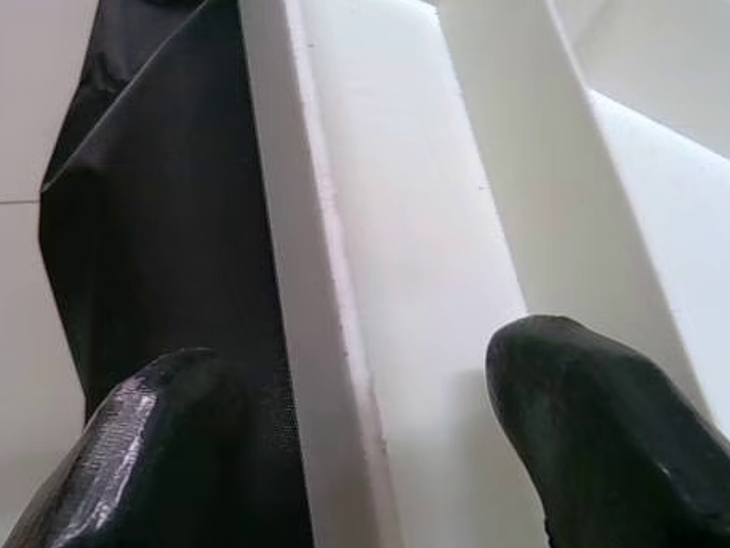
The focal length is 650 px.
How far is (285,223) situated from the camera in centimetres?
10.6

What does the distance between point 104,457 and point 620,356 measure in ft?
0.193

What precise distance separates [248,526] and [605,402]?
5.2 cm

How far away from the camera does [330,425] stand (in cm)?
8.9

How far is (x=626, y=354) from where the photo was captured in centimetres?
7.9

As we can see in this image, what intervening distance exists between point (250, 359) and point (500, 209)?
70 mm

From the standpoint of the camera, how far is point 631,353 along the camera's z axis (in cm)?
8.0

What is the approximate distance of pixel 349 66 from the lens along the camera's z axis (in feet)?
0.511

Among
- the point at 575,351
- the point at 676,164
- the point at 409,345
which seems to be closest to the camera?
the point at 575,351

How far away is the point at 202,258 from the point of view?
13.0 centimetres

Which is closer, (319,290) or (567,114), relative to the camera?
(319,290)

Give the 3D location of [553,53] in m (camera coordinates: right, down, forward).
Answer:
(0.040, -0.047, 0.145)

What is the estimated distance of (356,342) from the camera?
0.290ft

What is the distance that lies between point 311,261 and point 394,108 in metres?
0.069

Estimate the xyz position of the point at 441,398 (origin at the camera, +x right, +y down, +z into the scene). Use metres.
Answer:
(0.014, 0.022, 0.118)

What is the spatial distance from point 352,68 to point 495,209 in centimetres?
4.7

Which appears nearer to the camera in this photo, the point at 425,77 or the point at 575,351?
the point at 575,351

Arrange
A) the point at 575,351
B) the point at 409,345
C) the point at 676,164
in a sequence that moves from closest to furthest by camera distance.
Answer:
the point at 575,351
the point at 409,345
the point at 676,164

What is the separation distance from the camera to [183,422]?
0.076m

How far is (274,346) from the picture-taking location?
0.114 m

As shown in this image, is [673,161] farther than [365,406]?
Yes

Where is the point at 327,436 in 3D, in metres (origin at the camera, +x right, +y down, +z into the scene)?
(-0.005, 0.023, 0.089)

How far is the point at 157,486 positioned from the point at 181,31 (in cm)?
12.5
